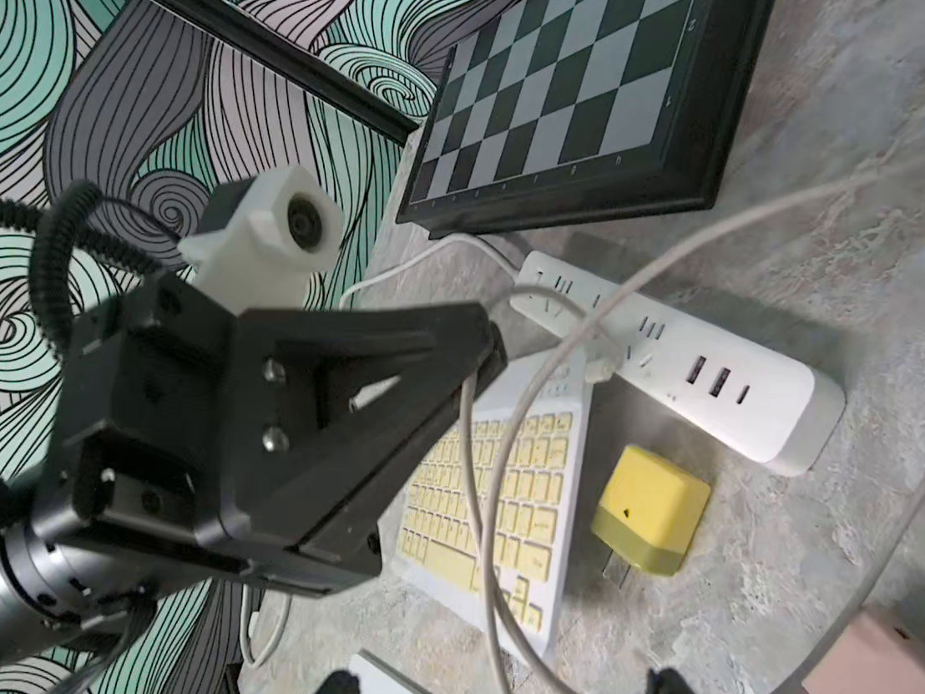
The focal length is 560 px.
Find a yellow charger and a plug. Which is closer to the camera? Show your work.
Yellow charger: pixel (649, 509), depth: about 25.4 cm
Plug: pixel (600, 365), depth: about 29.1 cm
Comparison: 25.4 < 29.1
Closer: yellow charger
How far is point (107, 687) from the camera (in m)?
0.711
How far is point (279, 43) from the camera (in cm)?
68.0
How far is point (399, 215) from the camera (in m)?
0.567
